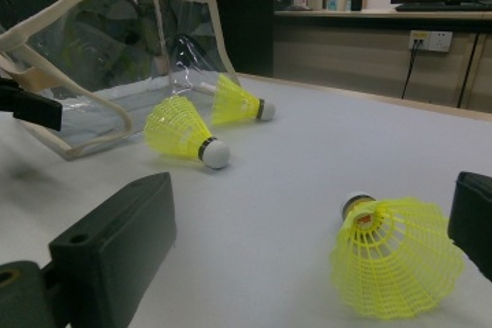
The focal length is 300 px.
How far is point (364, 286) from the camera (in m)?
0.162
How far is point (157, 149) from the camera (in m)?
0.291
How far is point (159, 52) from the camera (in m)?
0.365
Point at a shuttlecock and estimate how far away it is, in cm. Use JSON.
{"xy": [178, 134], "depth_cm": 27.9}
